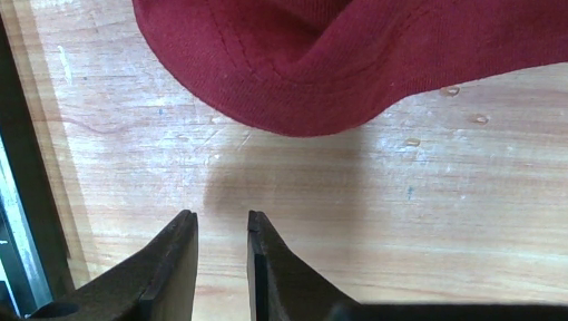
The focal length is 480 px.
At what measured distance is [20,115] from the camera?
0.484 ft

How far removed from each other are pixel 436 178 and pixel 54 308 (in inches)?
4.40

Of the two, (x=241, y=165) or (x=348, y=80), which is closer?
(x=348, y=80)

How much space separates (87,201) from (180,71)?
2.92 inches

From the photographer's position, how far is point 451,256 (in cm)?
15.6

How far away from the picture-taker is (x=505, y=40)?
0.409ft

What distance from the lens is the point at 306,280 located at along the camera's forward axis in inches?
3.54

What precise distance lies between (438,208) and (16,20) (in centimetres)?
14.2

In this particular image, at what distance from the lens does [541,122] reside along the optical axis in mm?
138

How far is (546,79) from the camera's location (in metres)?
0.133

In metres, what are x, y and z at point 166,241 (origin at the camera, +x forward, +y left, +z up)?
(0.111, 0.028, -0.019)

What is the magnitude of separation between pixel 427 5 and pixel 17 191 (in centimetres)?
13.1

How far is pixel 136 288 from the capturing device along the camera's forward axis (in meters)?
0.083

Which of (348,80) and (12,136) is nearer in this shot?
(348,80)

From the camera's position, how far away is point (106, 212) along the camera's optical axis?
0.533ft

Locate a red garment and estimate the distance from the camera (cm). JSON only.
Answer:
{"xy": [397, 6], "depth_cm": 8.3}

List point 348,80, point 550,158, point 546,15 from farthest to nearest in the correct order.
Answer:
1. point 550,158
2. point 546,15
3. point 348,80

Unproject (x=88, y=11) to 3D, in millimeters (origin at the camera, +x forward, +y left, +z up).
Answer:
(137, 58, 44)
